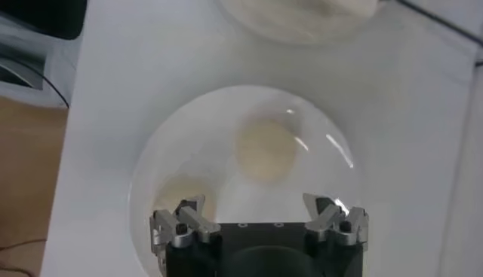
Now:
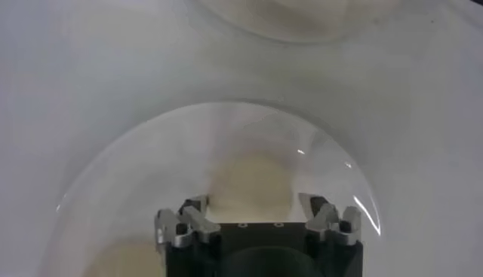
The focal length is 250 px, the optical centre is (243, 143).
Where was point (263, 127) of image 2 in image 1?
[274, 103]
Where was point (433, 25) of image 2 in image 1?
[404, 34]
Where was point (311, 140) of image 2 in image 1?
[308, 114]
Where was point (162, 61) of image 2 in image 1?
[205, 55]
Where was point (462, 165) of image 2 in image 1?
[422, 140]
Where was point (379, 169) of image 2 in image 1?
[358, 140]
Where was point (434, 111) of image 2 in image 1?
[402, 98]
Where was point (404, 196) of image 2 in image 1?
[376, 161]
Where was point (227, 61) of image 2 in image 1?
[250, 56]
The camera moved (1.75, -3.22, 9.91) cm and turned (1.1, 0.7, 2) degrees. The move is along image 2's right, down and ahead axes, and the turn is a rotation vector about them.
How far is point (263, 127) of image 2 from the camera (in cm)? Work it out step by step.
In image 1: (274, 103)
Lens distortion: small
With the camera's turn undone = (274, 103) rotated by (-1.1, -0.7, -2) degrees = (269, 107)
Disparity in y = 107 - 127 = -20 px
Pixels from centre = 107 - 143 = -36 px
Depth = (focal length · move down - pixels from centre · move ahead) / disparity = (250 · (-3.22) - (-36) · 9.91) / (-20) = (-805 - (-356.76)) / (-20) = -448.24 / (-20) = 22.4 cm
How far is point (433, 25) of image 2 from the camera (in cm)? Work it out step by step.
In image 1: (404, 34)
Lens distortion: small
With the camera's turn undone = (404, 34) rotated by (-1.1, -0.7, -2) degrees = (395, 35)
Disparity in x = 395 - 433 = -38 px
Pixels from centre = 395 - 243 = 152 px
Depth = (focal length · move right - pixels from centre · move ahead) / disparity = (250 · 1.75 - 152 · 9.91) / (-38) = (437.5 - 1506.32) / (-38) = -1068.82 / (-38) = 28.1 cm
